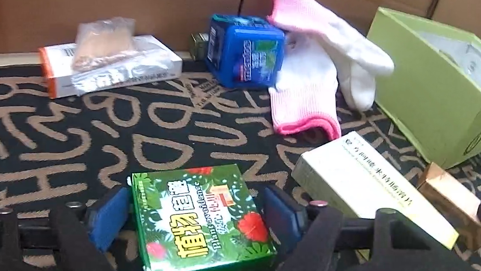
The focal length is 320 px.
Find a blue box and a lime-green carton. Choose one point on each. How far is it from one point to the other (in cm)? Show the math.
Blue box: at (243, 55), depth ≈ 26.0 cm
Lime-green carton: at (427, 97), depth ≈ 24.0 cm
Gap in the image plane ≈ 18.2 cm
Depth gap = 26.0 − 24.0 = 2.0 cm
Distance = √(gap in the image plane² + depth gap²) = √(18.2² + 2.0²) = 18.3 cm
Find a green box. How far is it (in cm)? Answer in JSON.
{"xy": [205, 230], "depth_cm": 12.1}
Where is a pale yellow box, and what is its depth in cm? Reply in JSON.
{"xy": [367, 188], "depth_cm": 17.3}
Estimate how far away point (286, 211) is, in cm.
11.1
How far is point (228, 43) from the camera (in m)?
0.26
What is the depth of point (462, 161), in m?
0.24
